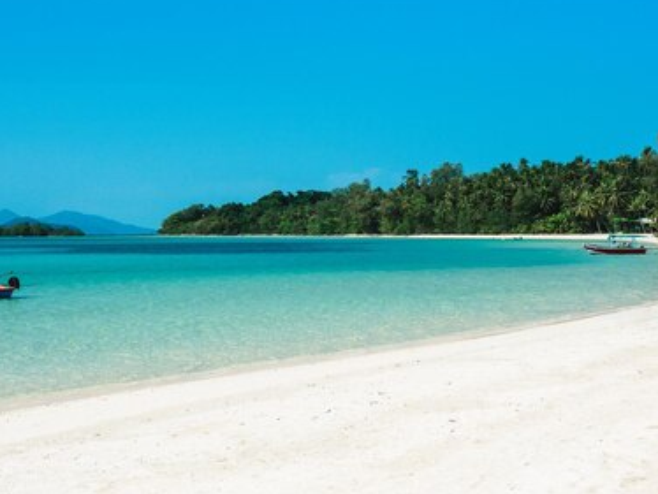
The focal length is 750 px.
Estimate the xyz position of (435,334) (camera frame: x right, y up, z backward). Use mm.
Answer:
(2824, -2357, -20315)

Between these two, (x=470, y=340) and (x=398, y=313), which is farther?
(x=398, y=313)

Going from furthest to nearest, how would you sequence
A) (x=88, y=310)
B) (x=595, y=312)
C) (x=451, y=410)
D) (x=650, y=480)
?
(x=88, y=310), (x=595, y=312), (x=451, y=410), (x=650, y=480)

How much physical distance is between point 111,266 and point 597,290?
4686 centimetres

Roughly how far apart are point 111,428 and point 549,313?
17.6 m

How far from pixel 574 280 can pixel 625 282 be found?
3.35 metres

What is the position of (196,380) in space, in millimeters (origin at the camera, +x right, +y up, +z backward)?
(-2548, -2558, -14209)

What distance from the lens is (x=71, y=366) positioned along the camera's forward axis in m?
16.5

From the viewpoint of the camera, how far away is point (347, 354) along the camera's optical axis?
17.2 metres

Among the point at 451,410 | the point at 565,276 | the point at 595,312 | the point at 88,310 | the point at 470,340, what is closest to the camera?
the point at 451,410

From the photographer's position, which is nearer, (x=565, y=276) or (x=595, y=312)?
(x=595, y=312)

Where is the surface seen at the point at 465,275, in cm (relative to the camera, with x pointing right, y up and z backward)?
(812, -169, -4556)

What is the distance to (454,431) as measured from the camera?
28.1ft

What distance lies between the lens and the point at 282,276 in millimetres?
47852

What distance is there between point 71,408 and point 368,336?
1022 cm

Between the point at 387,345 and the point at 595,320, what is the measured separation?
19.2 feet

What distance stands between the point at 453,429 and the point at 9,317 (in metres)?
22.7

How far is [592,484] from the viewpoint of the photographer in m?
6.55

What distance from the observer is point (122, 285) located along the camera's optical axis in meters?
42.5

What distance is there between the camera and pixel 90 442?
8.85 meters

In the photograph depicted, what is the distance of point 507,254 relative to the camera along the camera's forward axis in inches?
3012

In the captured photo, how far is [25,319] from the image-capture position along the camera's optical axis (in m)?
26.4

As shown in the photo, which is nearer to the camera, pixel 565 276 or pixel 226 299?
pixel 226 299
